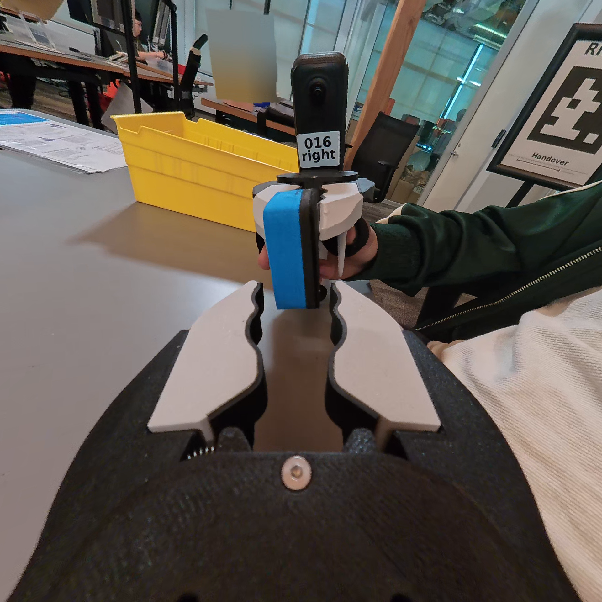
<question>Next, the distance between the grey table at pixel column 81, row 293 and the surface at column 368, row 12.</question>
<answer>670.2 centimeters</answer>
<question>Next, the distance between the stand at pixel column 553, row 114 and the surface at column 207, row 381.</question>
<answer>100.6 centimeters</answer>
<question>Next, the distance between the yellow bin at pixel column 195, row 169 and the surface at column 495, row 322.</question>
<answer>44.5 centimeters</answer>
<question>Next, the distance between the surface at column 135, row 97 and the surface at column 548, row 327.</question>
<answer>142.1 centimeters</answer>
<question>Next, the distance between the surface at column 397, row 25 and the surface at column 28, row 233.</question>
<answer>295.3 centimeters</answer>
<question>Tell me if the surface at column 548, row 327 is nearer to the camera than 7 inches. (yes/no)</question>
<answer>no</answer>
